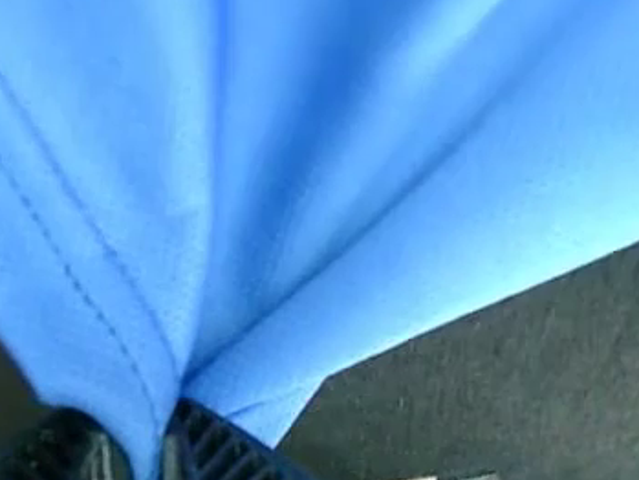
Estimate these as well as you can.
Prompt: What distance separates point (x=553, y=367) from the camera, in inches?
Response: 8.4

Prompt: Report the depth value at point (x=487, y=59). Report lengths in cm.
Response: 13.6

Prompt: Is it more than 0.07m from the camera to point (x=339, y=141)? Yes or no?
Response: Yes

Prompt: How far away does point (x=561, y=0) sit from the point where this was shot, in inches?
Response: 5.4

